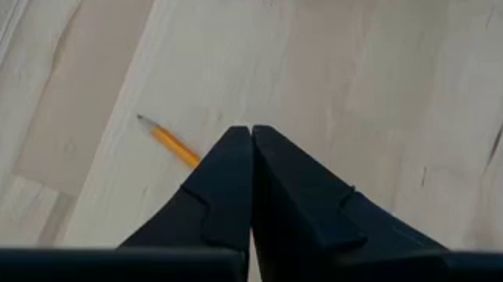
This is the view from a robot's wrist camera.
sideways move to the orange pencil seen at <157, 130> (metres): 0.041 to the left
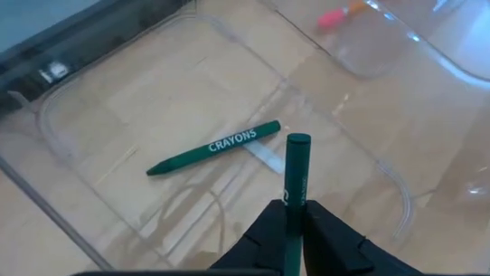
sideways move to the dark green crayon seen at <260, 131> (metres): 0.017 to the left
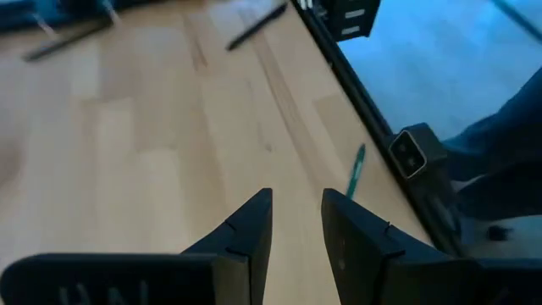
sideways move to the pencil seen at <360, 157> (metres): 0.093 to the right
